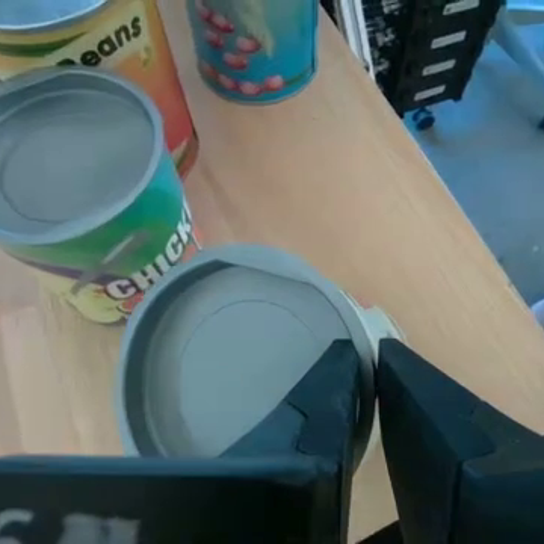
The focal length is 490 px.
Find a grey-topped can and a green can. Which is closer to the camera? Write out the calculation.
Grey-topped can: pixel (225, 364), depth ≈ 11.6 cm
Green can: pixel (56, 166), depth ≈ 14.9 cm
Comparison: 11.6 < 14.9
Closer to the camera: grey-topped can
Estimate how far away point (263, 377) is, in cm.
11.4
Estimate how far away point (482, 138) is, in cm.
145.4
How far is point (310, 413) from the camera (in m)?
0.070
